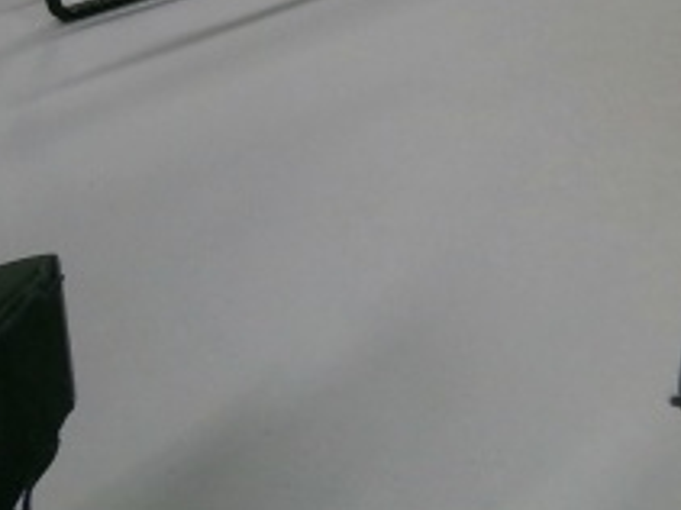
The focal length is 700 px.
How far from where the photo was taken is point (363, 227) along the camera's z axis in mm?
176

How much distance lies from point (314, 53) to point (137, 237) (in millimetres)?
86

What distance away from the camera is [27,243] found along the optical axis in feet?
0.52

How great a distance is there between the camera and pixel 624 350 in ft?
0.54

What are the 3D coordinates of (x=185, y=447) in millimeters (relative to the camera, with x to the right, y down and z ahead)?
(-30, 38, 136)

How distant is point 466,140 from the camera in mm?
200

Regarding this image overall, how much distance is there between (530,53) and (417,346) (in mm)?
120

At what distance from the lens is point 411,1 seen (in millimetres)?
238

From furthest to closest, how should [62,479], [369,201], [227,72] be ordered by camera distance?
[227,72], [369,201], [62,479]

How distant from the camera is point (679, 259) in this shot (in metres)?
0.18

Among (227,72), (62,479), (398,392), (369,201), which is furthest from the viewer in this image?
(227,72)

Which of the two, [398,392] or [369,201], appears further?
[369,201]

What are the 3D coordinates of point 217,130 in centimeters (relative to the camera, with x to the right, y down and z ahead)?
(-3.3, -3.4, 18.9)

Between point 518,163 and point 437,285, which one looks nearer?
point 437,285

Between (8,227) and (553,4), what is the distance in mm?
194

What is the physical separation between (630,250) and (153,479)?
129mm

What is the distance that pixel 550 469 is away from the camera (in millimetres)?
145

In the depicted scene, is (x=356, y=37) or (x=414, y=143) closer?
(x=414, y=143)

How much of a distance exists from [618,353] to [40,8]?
7.46 inches

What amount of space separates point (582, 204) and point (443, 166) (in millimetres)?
38

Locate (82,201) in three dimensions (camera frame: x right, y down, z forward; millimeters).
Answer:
(-63, -13, 168)

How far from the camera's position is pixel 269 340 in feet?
0.50

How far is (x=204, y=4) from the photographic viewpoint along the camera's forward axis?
22.1 cm
